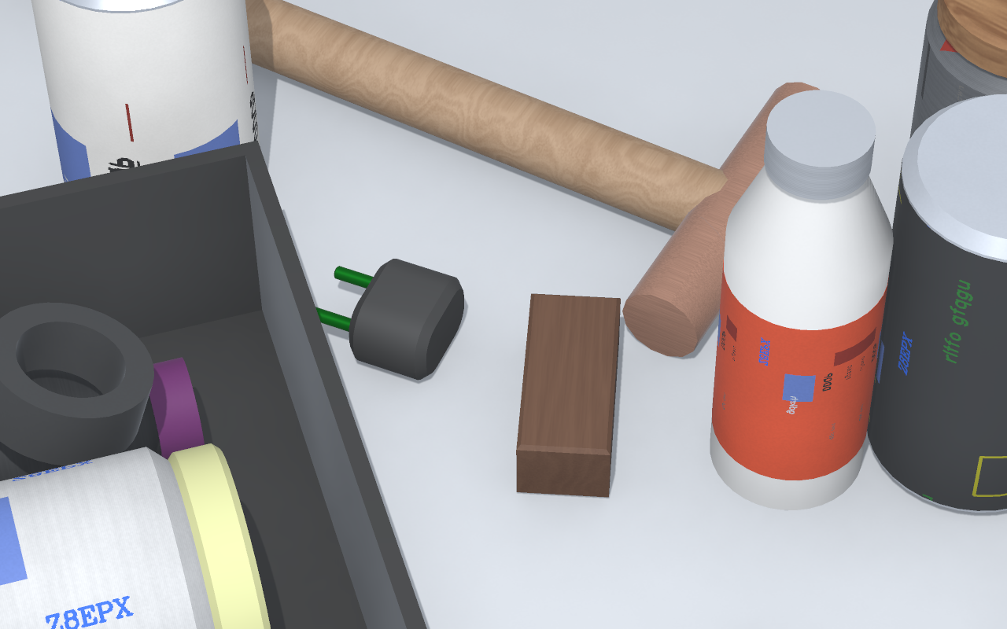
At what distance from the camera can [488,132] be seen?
3.129 ft

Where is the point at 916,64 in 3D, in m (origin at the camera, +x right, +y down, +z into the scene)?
(0.146, -0.089, 1.002)

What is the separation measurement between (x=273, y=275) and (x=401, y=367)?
55 millimetres

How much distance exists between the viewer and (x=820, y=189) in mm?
778

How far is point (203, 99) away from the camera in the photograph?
2.911 ft

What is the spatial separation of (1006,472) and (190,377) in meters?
0.258

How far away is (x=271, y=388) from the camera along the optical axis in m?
0.902

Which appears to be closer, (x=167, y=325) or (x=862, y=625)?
(x=862, y=625)

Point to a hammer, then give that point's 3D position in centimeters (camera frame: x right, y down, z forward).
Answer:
(540, 152), at (1.2, -5.4, 94.7)

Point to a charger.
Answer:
(401, 317)

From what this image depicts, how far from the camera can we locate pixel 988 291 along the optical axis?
0.792 meters

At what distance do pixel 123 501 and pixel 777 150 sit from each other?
0.203 metres

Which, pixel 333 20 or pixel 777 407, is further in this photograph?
pixel 333 20

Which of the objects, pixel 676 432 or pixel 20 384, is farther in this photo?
pixel 676 432

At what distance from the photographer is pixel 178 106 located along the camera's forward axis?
2.899ft

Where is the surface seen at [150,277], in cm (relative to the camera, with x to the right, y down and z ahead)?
(-11.2, -1.2, 89.7)

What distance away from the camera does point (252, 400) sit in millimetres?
899

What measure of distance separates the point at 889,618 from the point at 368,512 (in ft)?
0.558

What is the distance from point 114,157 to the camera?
0.899m
